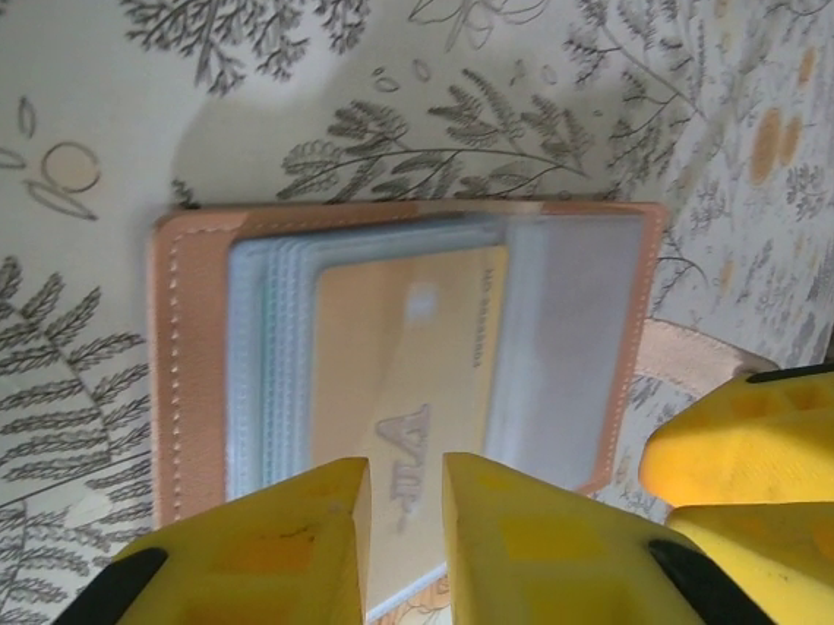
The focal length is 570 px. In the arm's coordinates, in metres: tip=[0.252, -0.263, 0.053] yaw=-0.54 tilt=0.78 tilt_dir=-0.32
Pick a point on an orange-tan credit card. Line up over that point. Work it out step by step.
Orange-tan credit card: pixel (407, 347)
Spot straight below the gripper: (323, 428)
Offset right in the image ≈ 0.022 m
Offset up in the image ≈ 0.011 m
Image right, in the arm's axes = (cos(yaw), sin(yaw)) = (cos(-0.54), sin(-0.54)) = (0.858, -0.514)
Image up, in the arm's axes = (-sin(yaw), cos(yaw)) = (0.514, 0.858)
Move = offset right * image right + offset up * image up = 0.022 * (0.858, -0.514) + 0.011 * (0.514, 0.858) = (0.025, -0.002) m
Goal = tip + move = (0.252, -0.263) + (0.025, -0.002) = (0.277, -0.265) m
Length of the move = sqrt(0.025^2 + (-0.002)^2) = 0.025 m
Lined up before moving (within 0.02 m)? 0.025 >= 0.02, so no
